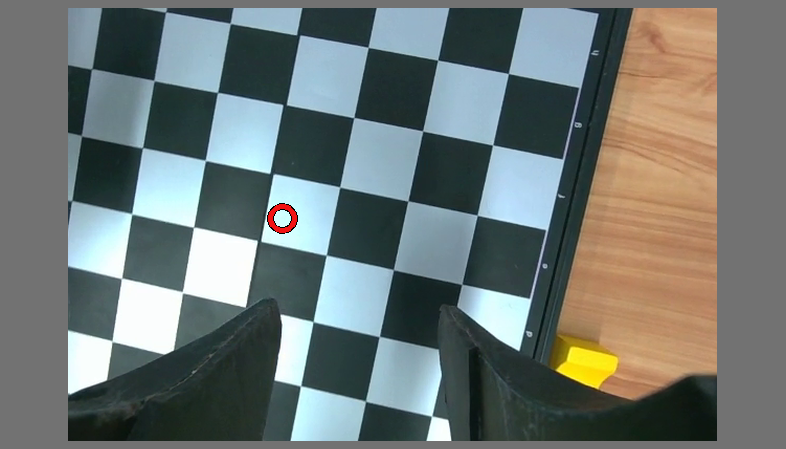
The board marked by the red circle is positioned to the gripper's left.
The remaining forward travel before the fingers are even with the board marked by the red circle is 3.3 inches.
